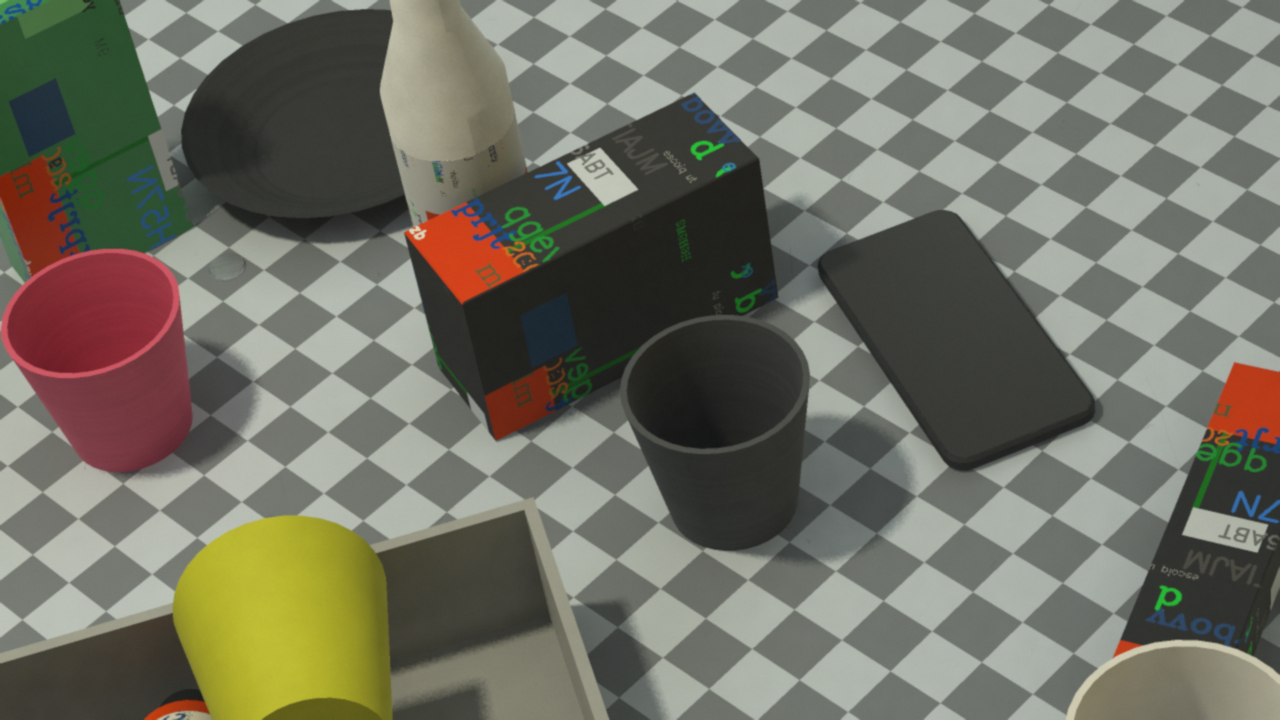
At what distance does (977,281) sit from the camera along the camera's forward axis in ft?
4.77

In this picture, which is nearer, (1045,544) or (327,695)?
(327,695)

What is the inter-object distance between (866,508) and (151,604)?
1.091 ft

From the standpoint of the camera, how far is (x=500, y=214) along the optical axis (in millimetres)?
1406

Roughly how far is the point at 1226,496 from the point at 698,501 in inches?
9.07

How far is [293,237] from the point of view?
5.098 feet

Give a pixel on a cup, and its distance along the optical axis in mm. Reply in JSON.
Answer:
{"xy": [720, 407], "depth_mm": 1388}

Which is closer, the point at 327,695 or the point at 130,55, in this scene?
the point at 327,695

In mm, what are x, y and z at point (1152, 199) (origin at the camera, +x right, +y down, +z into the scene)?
(254, -79, 1491)

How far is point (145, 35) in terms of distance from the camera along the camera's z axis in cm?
168.7

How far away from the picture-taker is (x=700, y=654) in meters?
1.33

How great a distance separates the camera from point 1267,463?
4.306ft

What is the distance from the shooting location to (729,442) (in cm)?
140.0

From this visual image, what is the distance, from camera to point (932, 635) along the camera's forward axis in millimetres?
1319

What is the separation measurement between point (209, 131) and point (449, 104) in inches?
9.95

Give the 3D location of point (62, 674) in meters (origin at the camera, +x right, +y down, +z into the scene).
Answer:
(-0.248, 0.135, 1.293)

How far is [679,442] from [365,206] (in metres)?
0.24

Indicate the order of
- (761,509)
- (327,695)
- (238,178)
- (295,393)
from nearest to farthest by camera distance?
1. (327,695)
2. (761,509)
3. (295,393)
4. (238,178)

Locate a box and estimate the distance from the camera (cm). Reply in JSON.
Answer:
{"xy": [592, 262], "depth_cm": 139.5}
